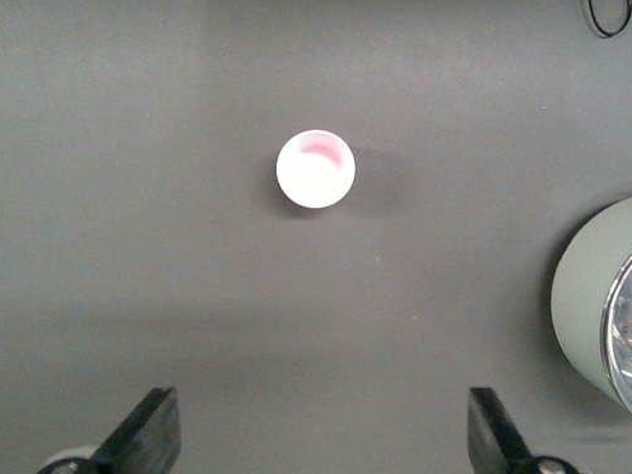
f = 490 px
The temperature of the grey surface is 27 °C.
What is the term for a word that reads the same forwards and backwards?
Such a word is called a palindrome.
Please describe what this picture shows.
A grey surface is seen from above, with a small round white and pink object, a pale green rounded object with a shiny rim at the right, part of a black cable, and two dark gripper fingers at the bottom edge.
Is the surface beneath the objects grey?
Yes, it is grey.
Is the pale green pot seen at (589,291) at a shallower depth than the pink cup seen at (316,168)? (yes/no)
Yes
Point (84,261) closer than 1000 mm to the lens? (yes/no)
Yes
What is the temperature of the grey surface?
The temperature of the grey surface is 27 °C.
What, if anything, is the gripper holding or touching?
The gripper does not appear to be holding or touching anything.
